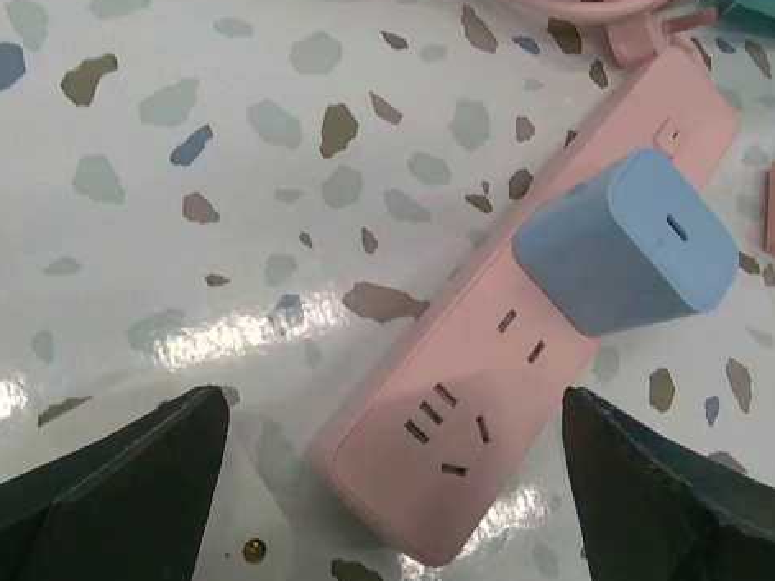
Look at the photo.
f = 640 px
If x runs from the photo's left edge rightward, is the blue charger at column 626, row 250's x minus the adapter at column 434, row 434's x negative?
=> no
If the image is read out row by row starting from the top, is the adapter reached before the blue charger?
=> no
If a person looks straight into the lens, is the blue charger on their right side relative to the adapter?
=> no
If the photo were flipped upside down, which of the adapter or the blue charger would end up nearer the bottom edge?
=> the blue charger
